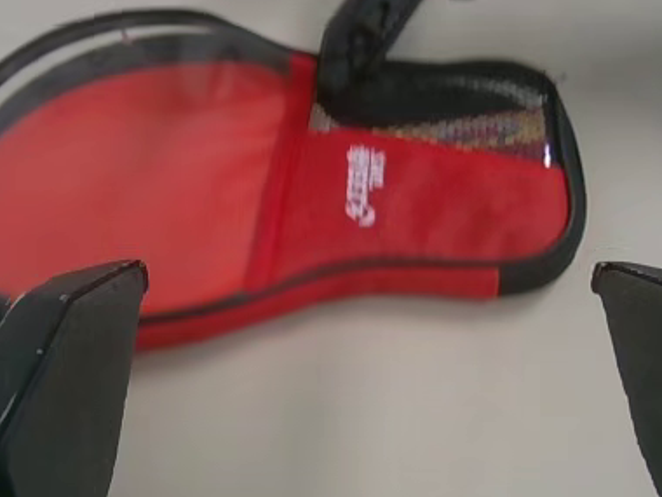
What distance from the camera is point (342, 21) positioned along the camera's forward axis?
0.963 feet

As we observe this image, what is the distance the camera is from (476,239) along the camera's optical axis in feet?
0.84

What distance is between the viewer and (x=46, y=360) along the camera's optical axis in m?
0.07

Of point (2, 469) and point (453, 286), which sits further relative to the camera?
point (453, 286)

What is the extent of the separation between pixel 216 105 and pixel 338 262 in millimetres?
100

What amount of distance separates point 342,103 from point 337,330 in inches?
4.11

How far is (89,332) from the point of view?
0.259 ft

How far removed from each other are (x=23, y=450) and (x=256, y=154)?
231 mm

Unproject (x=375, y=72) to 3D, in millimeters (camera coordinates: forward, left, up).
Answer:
(307, -20, 79)

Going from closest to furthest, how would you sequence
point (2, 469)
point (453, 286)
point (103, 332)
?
point (2, 469), point (103, 332), point (453, 286)

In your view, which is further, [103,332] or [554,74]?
[554,74]

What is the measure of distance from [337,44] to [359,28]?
0.042 feet

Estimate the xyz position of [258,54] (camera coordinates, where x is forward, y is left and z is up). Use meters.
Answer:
(0.314, 0.033, 0.089)

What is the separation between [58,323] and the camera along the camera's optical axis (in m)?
0.07

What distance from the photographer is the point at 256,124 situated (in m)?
0.30

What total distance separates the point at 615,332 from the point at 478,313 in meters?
0.16

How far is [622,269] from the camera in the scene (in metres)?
0.10

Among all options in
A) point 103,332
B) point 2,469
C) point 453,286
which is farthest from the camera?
point 453,286

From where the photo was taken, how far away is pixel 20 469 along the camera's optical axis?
0.06 m

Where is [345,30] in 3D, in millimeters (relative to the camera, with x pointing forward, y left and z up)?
(293, -7, 94)

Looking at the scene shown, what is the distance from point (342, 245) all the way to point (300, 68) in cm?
10.0

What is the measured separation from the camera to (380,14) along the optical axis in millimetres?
286

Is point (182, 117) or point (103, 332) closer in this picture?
point (103, 332)
